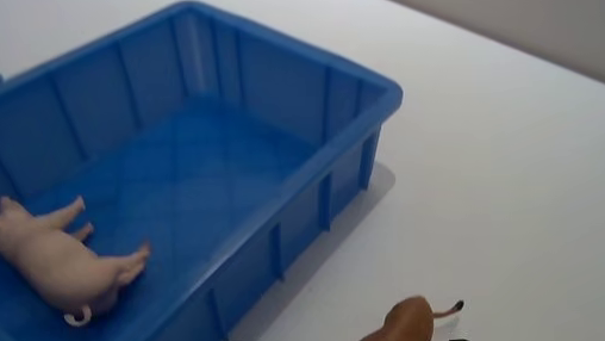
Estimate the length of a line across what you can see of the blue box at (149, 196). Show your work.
True size ≈ 17.7 cm
Edge pixels: (20, 76), (259, 298)
Apparent size = √((259 - 20)² + (298 - 76)²) = 326 px
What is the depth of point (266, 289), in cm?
25.9
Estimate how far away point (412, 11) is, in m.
0.512
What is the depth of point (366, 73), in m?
0.290
